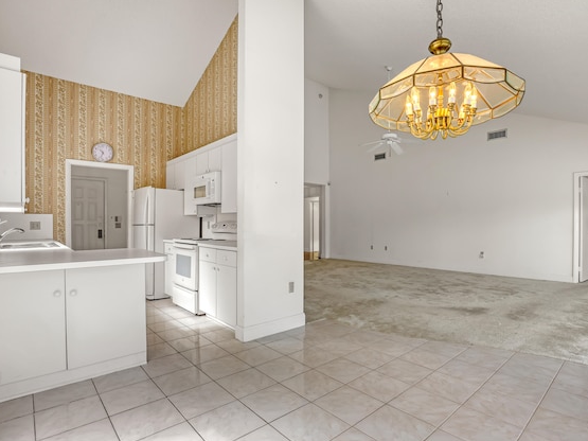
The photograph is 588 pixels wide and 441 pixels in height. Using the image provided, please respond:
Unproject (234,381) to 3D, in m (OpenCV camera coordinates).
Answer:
(-0.42, 1.13, 2.34)

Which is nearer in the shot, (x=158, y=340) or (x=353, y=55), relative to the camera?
(x=158, y=340)

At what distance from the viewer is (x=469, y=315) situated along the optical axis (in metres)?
3.92

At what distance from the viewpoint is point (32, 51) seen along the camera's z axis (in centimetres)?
465

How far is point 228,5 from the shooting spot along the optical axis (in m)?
4.78

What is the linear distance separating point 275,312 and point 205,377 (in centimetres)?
111

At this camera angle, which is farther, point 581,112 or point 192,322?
point 581,112

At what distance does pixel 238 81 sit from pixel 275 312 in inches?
91.9

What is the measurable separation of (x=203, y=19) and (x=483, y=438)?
5649 millimetres

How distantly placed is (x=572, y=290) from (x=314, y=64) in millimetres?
6172

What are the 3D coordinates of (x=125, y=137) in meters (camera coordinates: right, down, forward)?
(-2.87, -1.42, 5.70)

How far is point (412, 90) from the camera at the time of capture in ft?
8.45

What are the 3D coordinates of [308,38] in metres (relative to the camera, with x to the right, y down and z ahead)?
(0.24, -2.94, 5.36)

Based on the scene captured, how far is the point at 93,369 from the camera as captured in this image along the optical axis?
241cm

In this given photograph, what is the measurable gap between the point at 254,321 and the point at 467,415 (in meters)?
1.91

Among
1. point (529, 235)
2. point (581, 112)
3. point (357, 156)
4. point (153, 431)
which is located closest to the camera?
point (153, 431)

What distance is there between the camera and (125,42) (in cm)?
491

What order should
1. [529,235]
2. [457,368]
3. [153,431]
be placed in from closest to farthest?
[153,431], [457,368], [529,235]

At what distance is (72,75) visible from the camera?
5.11 meters

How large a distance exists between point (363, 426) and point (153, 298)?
3.86m

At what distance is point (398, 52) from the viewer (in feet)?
15.7

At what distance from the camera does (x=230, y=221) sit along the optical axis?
4674 mm

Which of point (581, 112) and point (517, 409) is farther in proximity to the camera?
point (581, 112)
